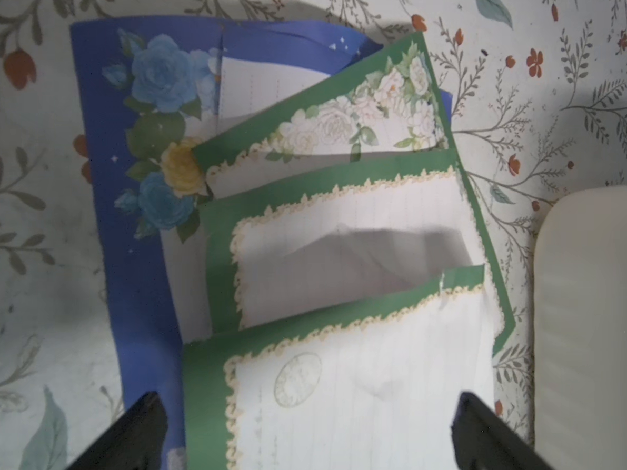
Along the approach direction, how far is the green-bordered sheet at pixel (369,111) past the fingertips? (in millimetres) No need to be exact. Write numbers in words.
eighty-two millimetres

Tell me the sideways distance I'd have to cover to line up with the green-bordered sheet at pixel (369,111). (in millimetres) No need to be exact. Write numbers in words.
twenty-five millimetres right

in my own camera frame should I move up or down so I'm pointing straight at the green-bordered sheet at pixel (369,111)
up

